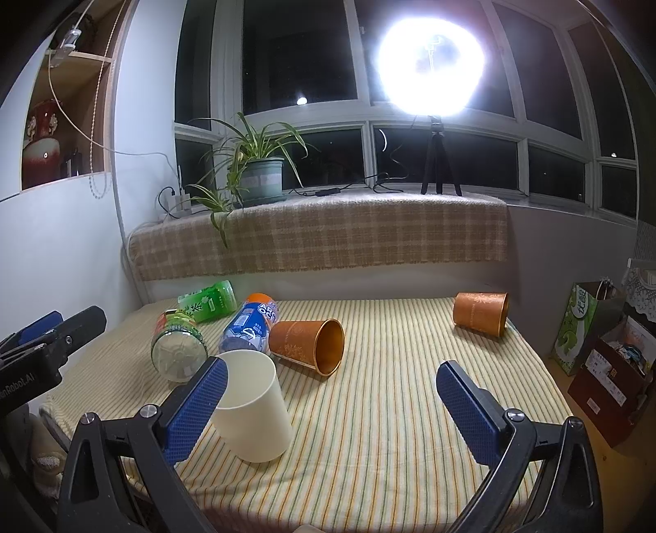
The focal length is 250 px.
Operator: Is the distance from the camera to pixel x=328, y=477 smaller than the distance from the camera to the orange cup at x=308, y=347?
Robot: yes
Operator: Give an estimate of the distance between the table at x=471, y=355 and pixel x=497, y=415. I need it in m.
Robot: 0.296
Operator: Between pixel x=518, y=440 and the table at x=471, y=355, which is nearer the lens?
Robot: pixel x=518, y=440
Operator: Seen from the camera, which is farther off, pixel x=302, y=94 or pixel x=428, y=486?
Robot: pixel x=302, y=94
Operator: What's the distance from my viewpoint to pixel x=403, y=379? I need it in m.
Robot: 0.296
